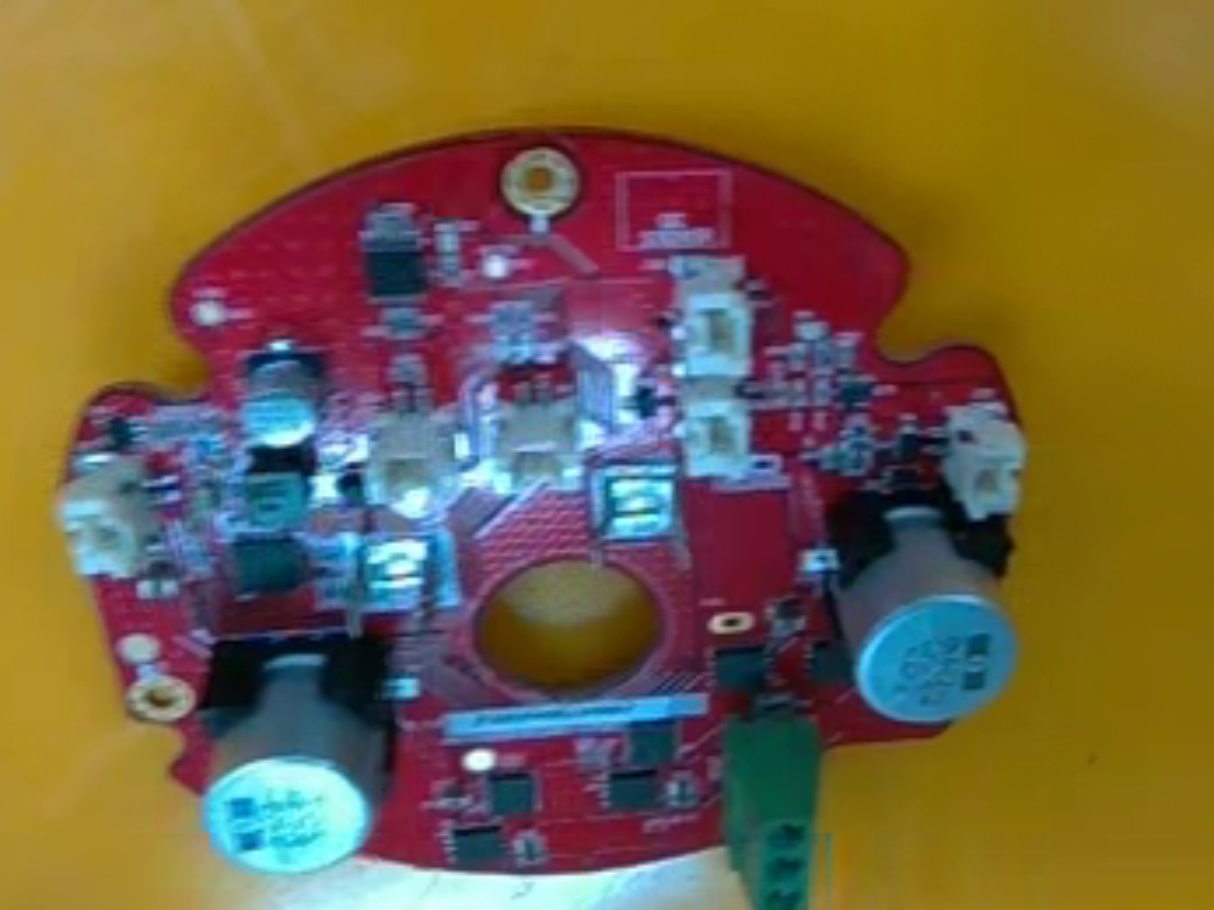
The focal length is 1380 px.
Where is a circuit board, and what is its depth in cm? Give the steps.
Position in the image: (561, 509)
Edge pixels: (63, 471), (1011, 552)
Size in the image = sqrt((1011 - 63)^2 + (552 - 471)^2) = 951 px
Real size: about 8.9 cm
Depth = focal length * real size / size in the image = 1380 * 8.9 / 951 = 12.9 cm
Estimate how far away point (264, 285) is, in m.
0.119
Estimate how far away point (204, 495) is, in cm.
12.7
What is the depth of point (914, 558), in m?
0.131
